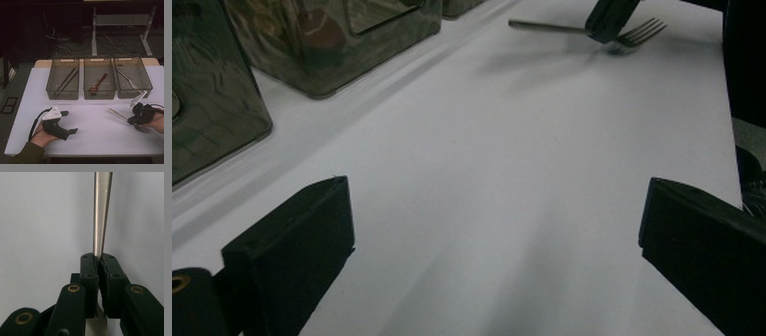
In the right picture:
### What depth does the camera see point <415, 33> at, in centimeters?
Around 25 centimeters.

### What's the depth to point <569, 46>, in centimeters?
30 centimeters, roughly.

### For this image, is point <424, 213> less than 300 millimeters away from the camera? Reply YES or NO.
YES

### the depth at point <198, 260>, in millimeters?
It's roughly 128 millimeters from the lens.

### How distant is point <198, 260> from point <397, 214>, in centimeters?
My estimate is 8 centimeters.

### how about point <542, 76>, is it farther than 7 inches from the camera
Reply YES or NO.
YES

